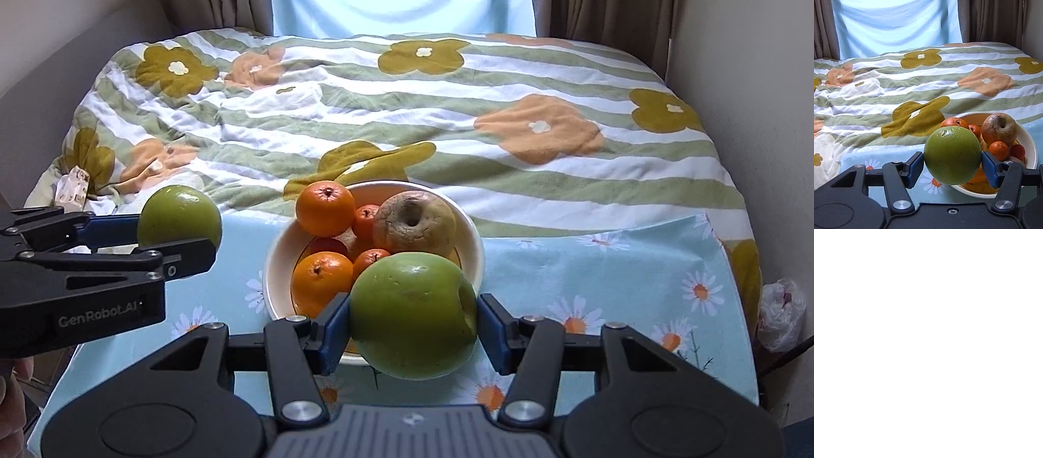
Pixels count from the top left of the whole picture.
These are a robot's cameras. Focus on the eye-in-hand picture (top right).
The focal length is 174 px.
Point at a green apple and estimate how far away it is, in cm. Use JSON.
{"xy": [952, 156], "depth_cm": 13.0}
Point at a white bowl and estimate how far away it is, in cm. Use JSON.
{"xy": [1031, 143], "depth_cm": 31.9}
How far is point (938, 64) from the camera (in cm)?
99.2
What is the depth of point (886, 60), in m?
1.045
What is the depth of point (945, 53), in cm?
108.1
